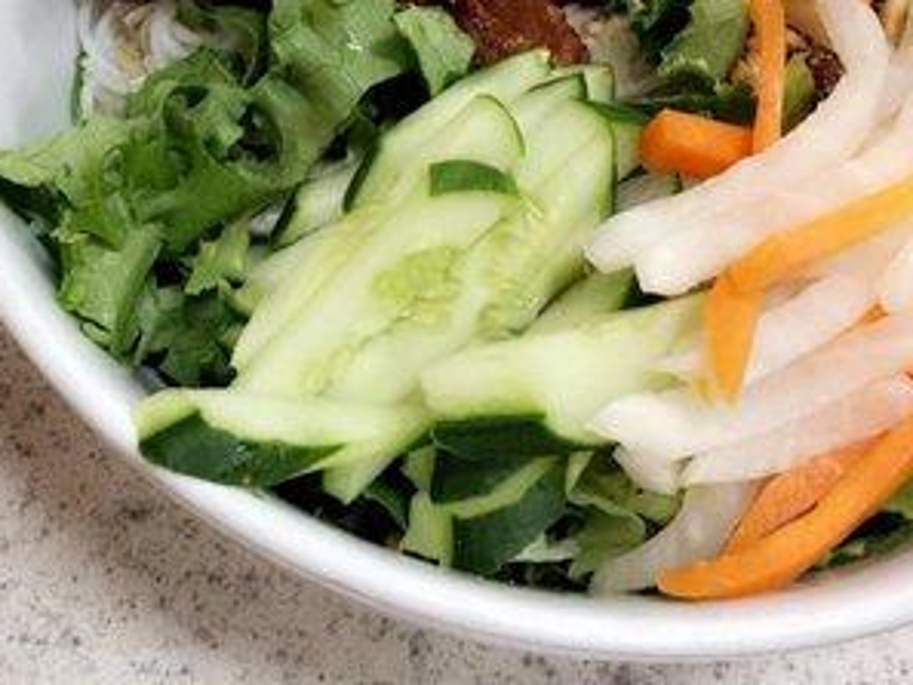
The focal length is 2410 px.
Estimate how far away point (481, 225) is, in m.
0.343
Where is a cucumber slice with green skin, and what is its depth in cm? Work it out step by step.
Pixel: (502, 262)
Edge pixels: (376, 400), (610, 139)
Span in pixels = sqrt((610 - 376)**2 + (400 - 139)**2) = 351 px
Physical span ~ 5.0 cm
Distance from the camera = focal length * physical span / span in pixels = 2410 * 5.0 / 351 = 34.3 cm
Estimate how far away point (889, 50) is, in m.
0.367
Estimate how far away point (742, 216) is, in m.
0.339
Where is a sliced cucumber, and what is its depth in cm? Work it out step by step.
Pixel: (265, 434)
Edge pixels: (139, 434), (422, 431)
Span in pixels = sqrt((422 - 139)**2 + (434 - 431)**2) = 283 px
Physical span ~ 3.8 cm
Distance from the camera = focal length * physical span / span in pixels = 2410 * 3.8 / 283 = 32.4 cm
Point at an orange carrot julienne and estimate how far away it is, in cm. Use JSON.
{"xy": [889, 198], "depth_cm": 33.7}
